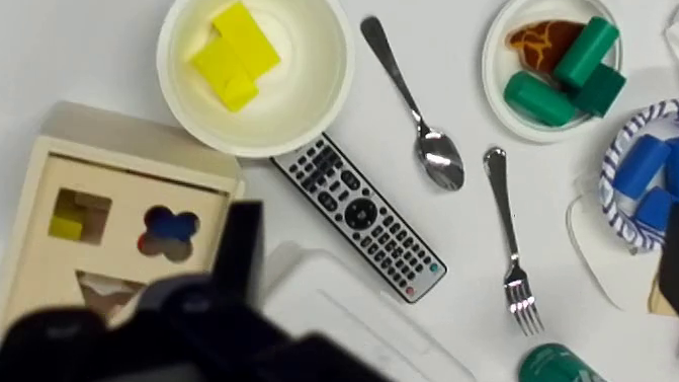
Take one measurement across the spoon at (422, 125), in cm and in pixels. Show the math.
Real size ~ 17.6 cm
Edges: (366, 18), (456, 189)
Size in pixels = sqrt((456 - 366)**2 + (189 - 18)**2) = 193 px
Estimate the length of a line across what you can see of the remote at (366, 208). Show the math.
Real size ~ 4.8 cm
Edges: (342, 232), (381, 195)
Size in pixels = sqrt((381 - 342)**2 + (232 - 195)**2) = 54 px
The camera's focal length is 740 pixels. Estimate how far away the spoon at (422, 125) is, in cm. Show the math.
Depth = focal length * real size / size in pixels = 740 * 17.6 / 193 = 67.5 cm
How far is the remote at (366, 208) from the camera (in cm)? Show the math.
Depth = focal length * real size / size in pixels = 740 * 4.8 / 54 = 65.8 cm
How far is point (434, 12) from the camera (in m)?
0.66
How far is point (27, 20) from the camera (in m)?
0.58
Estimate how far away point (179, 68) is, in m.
0.58
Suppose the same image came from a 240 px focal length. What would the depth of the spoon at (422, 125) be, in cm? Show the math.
Depth = focal length * real size / size in pixels = 240 * 17.6 / 193 = 21.9 cm
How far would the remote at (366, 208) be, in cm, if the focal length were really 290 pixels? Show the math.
Depth = focal length * real size / size in pixels = 290 * 4.8 / 54 = 25.8 cm
